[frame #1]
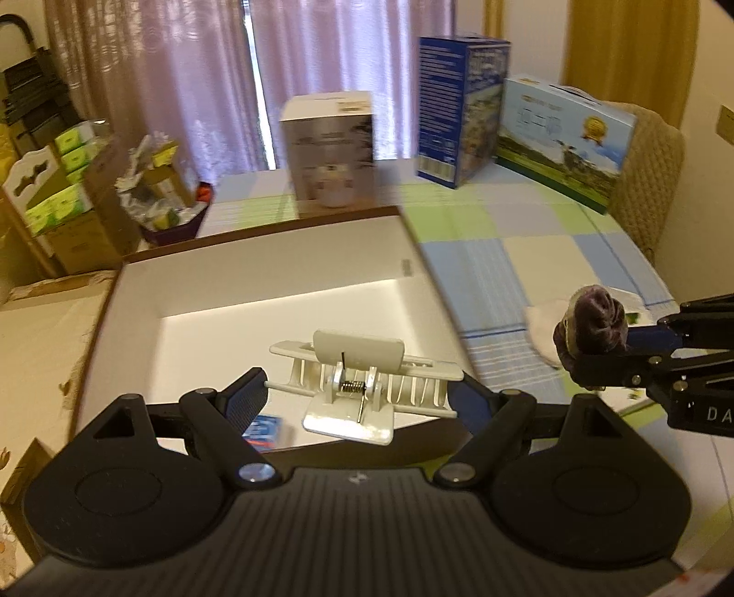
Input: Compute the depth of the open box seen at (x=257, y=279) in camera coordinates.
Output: Roughly 15.5 inches from the viewpoint.
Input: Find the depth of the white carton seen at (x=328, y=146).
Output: Around 17.4 inches.
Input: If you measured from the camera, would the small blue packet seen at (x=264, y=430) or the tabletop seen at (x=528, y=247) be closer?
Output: I'd say the small blue packet.
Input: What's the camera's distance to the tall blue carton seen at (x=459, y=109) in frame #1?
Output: Approximately 18.8 inches.
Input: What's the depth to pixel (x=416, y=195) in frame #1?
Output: About 22.7 inches.
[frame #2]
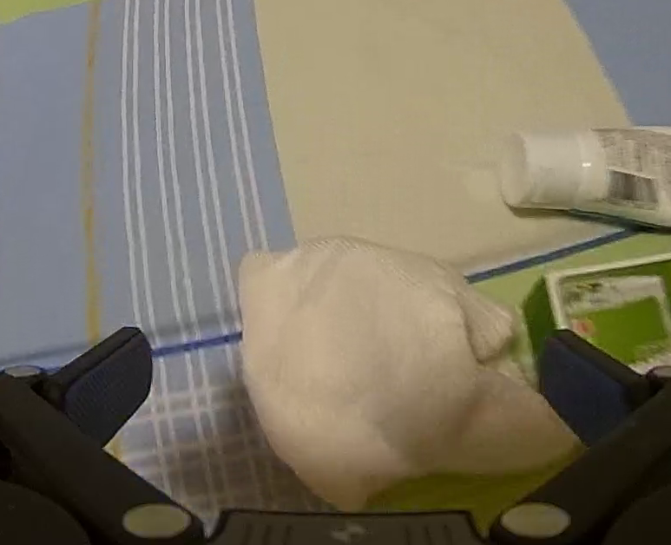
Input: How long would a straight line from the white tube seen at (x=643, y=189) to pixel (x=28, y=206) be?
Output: 8.8 inches or so.
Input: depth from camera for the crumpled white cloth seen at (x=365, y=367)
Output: About 6.6 inches from the camera.
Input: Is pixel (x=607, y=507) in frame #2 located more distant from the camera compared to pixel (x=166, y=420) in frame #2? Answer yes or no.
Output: No.
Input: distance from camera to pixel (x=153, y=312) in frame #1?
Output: 15.2 inches, roughly.
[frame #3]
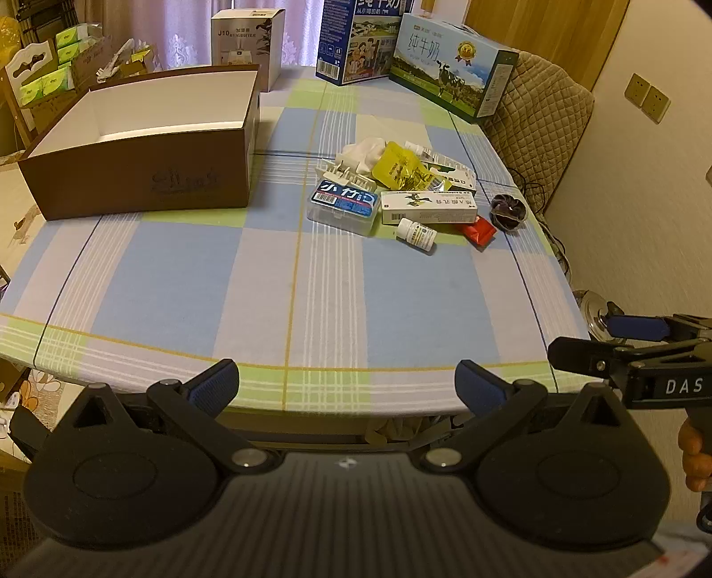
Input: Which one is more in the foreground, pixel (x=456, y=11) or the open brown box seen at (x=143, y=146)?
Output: The open brown box seen at (x=143, y=146) sits closer.
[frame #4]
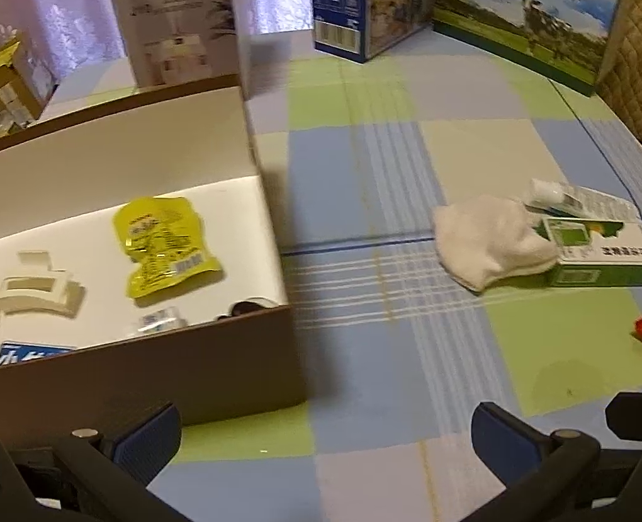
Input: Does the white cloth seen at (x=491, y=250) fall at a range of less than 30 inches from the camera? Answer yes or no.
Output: Yes.
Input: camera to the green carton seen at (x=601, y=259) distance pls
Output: Depth: 12.9 inches.
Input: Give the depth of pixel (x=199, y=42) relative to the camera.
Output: Pixel (x=199, y=42) sits about 18.1 inches away.
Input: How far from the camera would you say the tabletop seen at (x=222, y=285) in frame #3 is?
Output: It's roughly 12.6 inches from the lens.
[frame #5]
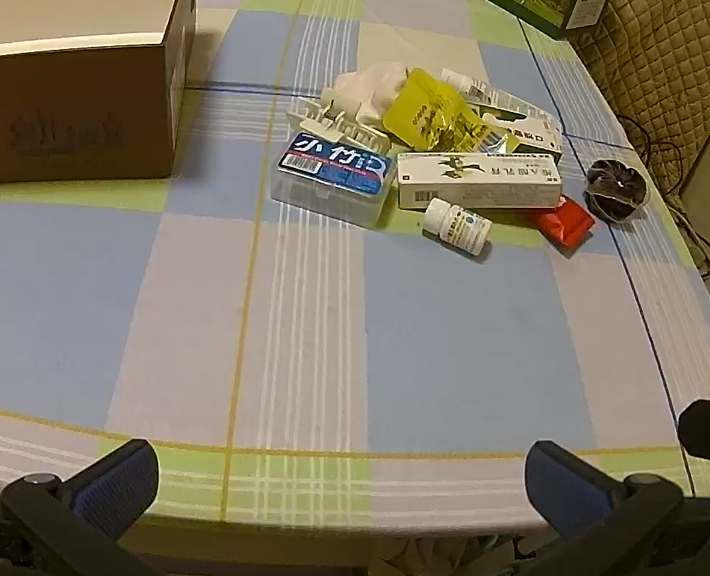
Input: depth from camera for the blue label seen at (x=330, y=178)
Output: About 14.9 inches.
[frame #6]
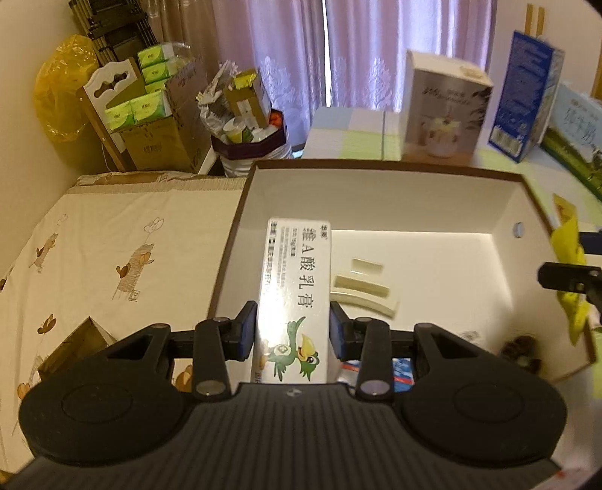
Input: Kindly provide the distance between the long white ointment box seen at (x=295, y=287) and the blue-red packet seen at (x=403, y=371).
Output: That's roughly 6.2 inches.
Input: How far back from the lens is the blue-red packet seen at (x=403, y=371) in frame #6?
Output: Maybe 8.5 inches.
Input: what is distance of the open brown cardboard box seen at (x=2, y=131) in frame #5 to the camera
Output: The open brown cardboard box seen at (x=2, y=131) in frame #5 sits about 13.0 inches away.
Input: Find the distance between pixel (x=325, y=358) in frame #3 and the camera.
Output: The depth is 11.5 inches.
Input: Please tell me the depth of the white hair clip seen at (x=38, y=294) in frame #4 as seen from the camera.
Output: Estimated at 13.0 inches.
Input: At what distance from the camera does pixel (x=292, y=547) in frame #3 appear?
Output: Maybe 1.5 inches.
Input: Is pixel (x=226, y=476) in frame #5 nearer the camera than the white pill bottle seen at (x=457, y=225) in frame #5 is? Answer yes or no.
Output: Yes.
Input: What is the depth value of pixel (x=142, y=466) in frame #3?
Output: 1.9 inches, roughly.
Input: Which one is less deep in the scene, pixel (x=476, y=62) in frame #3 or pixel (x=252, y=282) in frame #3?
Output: That's pixel (x=252, y=282) in frame #3.
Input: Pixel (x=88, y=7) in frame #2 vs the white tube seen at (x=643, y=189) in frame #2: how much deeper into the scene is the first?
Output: About 2.1 inches.
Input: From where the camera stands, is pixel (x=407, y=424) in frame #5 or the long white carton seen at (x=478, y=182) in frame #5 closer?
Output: Pixel (x=407, y=424) in frame #5 sits closer.
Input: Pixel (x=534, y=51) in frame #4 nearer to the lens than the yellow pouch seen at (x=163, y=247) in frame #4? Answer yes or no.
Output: No.
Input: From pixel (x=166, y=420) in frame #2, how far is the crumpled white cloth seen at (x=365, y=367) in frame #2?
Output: About 2.8 inches, straight-line.
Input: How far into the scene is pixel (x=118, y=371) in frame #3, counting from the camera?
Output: It's roughly 9.6 inches from the lens.
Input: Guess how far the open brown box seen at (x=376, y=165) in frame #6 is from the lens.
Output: About 11.0 inches.
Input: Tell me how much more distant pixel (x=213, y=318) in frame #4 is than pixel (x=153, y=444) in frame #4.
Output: Just about 9.1 inches.
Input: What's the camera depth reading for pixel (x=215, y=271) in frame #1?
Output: I'd estimate 14.6 inches.
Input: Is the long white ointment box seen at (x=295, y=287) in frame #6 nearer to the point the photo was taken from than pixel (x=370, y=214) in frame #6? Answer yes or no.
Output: Yes.
